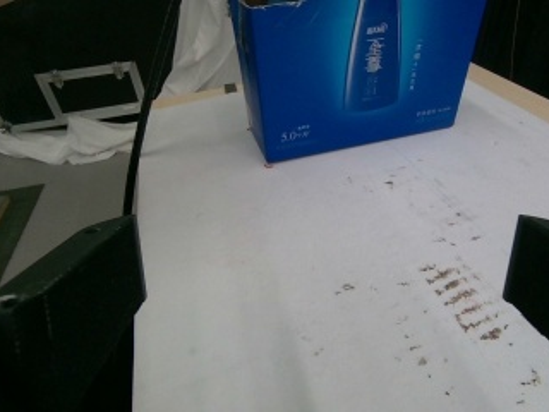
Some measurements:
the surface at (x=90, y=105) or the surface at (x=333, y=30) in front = The surface at (x=333, y=30)
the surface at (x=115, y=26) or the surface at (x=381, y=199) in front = The surface at (x=381, y=199)
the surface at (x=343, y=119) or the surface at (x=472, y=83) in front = The surface at (x=343, y=119)
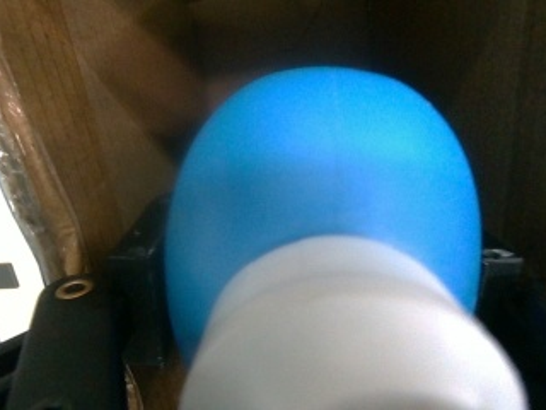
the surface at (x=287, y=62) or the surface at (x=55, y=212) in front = The surface at (x=55, y=212)
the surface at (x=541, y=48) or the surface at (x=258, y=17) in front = The surface at (x=541, y=48)
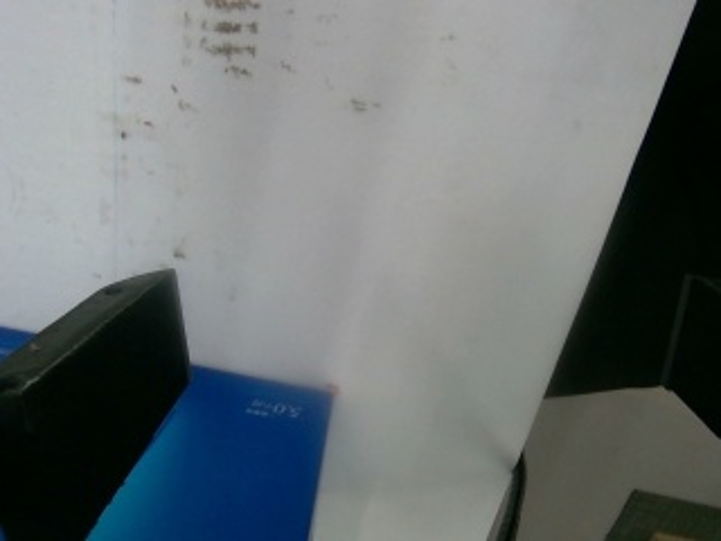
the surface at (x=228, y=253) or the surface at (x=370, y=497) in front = The surface at (x=228, y=253)
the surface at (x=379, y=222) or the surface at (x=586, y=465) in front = The surface at (x=379, y=222)
